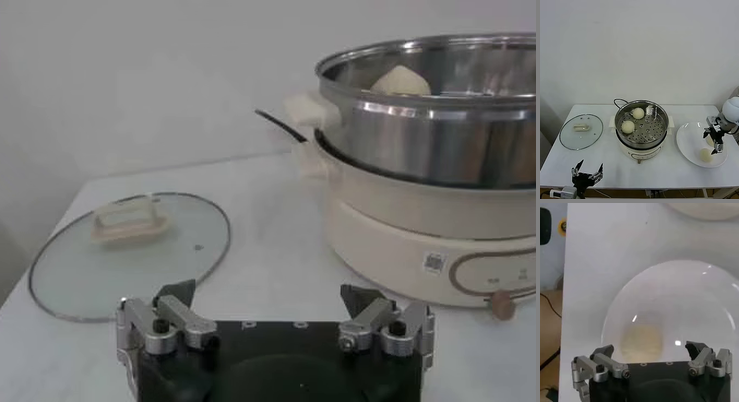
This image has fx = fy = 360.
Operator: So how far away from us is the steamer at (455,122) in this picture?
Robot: 27.7 cm
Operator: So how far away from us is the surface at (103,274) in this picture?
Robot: 44.8 cm
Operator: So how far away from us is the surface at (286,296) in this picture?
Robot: 40.4 cm
